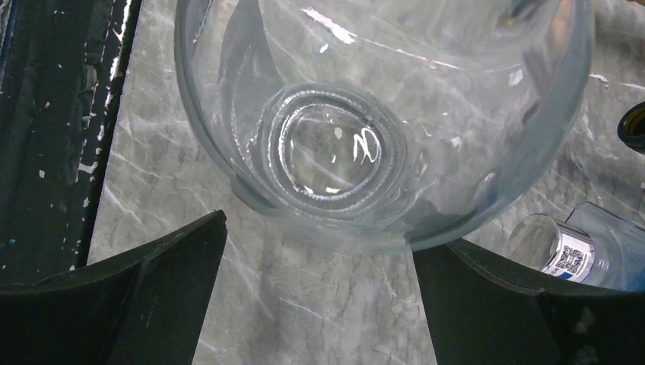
Operator: Find the distance between the point at x=274, y=95 and the camera. [m] Tell me briefly.
Robot: The depth of the point at x=274, y=95 is 0.215 metres.
Operator: At what distance from the camera does the point at x=377, y=185 appear? [m] Tell me briefly.
Robot: The distance from the camera to the point at x=377, y=185 is 0.221 metres.
Operator: Find the distance between the point at x=534, y=26 and the camera. [m] Tell me briefly.
Robot: From where the picture was taken, the point at x=534, y=26 is about 0.226 metres away.
Operator: What's the range from the camera to the point at x=32, y=248? [m] Tell me briefly.
Robot: Relative to the camera, the point at x=32, y=248 sits at a depth of 0.194 metres.
Operator: So how far away from us is the point at x=316, y=264 in this picture? [m] Tell me briefly.
Robot: Relative to the camera, the point at x=316, y=264 sits at a depth of 0.213 metres.
